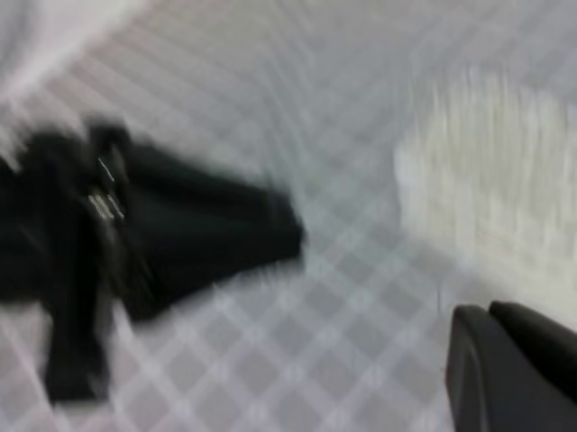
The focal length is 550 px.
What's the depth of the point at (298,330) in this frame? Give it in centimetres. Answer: Somewhere near 43.1 centimetres.
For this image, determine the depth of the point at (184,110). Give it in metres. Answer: Its depth is about 0.647 metres.
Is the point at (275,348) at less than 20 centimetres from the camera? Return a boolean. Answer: False
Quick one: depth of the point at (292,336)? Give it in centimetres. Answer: The camera is 42.9 centimetres from the point at (292,336).
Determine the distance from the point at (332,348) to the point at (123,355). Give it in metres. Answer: ~0.174 metres
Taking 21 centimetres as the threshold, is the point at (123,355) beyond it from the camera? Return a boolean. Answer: True
